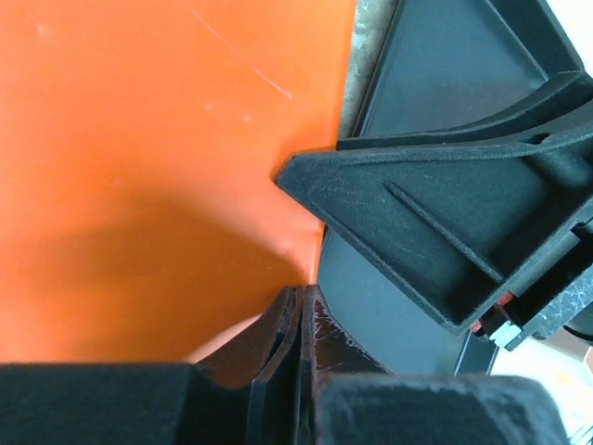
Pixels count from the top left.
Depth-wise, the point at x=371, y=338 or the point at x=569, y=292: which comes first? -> The point at x=569, y=292
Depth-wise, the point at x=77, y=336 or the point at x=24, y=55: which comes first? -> The point at x=24, y=55
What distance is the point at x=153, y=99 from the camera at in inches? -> Approximately 4.4 in
